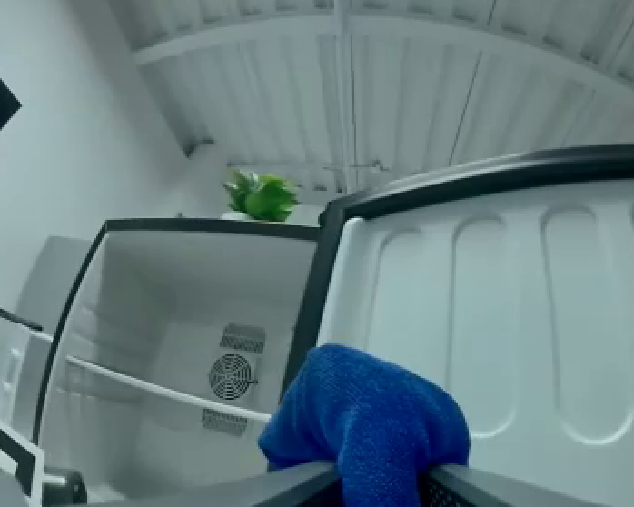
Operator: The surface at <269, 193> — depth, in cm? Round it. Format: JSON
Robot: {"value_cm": 51}
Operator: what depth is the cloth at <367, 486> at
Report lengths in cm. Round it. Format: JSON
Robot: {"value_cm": 6}
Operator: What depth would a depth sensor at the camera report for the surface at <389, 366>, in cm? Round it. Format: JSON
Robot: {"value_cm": 9}
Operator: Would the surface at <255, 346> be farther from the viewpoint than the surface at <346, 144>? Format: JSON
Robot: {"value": false}
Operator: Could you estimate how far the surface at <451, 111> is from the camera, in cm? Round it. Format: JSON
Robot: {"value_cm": 173}
